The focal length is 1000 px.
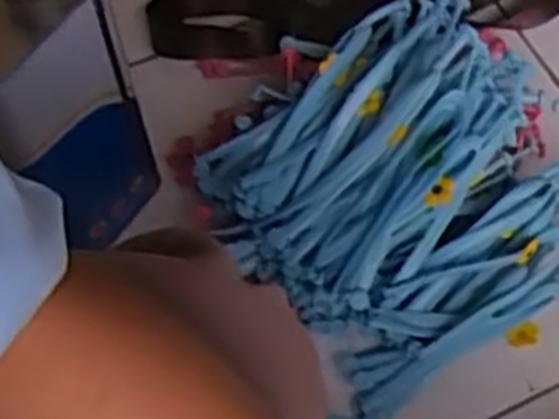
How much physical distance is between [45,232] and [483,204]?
0.477m

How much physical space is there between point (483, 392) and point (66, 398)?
445mm

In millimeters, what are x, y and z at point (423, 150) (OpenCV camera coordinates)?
(95, -39, 650)

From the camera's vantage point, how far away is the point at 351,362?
0.687m

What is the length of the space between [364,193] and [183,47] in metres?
0.232

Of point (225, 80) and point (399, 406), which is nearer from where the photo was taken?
point (399, 406)

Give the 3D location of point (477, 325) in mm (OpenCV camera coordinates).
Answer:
(139, 82, 697)

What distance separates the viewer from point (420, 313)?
0.693m

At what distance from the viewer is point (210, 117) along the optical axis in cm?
79.4

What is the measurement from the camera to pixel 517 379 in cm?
69.7

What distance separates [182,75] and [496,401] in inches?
14.01

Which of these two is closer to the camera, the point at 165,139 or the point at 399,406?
the point at 399,406

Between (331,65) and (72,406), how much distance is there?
1.395 feet

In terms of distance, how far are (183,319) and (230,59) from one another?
493mm

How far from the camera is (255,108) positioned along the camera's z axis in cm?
73.6

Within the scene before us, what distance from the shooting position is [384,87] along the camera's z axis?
2.222ft

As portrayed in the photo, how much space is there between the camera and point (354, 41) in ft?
2.278

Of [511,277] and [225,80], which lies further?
[225,80]

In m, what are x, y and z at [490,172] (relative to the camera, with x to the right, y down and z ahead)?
(0.160, -0.028, 0.743)

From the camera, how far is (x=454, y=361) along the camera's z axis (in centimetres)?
70.0

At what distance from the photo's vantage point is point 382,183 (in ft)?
2.159
